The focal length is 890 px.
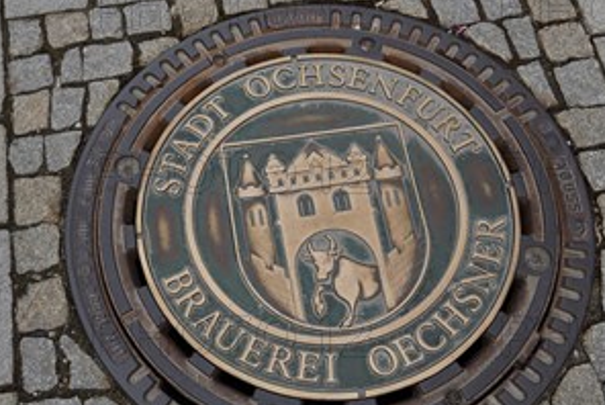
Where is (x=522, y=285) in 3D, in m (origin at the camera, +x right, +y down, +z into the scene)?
(0.68, 0.26, 2.77)

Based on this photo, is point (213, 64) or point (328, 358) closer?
point (328, 358)

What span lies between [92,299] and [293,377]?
67 cm

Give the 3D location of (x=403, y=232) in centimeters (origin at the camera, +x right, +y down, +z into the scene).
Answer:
(32, 9, 278)

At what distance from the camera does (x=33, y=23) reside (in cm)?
327

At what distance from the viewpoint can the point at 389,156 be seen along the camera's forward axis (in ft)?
9.55

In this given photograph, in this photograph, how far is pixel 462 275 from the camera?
2743 millimetres

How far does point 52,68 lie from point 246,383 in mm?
1370

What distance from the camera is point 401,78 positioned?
308cm

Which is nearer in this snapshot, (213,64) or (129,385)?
(129,385)

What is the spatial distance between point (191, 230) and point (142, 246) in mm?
162

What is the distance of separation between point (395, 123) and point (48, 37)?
4.28 feet

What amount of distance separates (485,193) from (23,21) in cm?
178

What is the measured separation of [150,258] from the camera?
277 cm

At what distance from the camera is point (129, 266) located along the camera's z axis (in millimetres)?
2780

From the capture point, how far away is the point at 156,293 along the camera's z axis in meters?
2.71

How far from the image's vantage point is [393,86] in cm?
306

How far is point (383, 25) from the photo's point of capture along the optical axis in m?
3.25

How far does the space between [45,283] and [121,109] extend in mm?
666

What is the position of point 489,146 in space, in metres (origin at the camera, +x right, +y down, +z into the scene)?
(0.62, -0.19, 2.96)
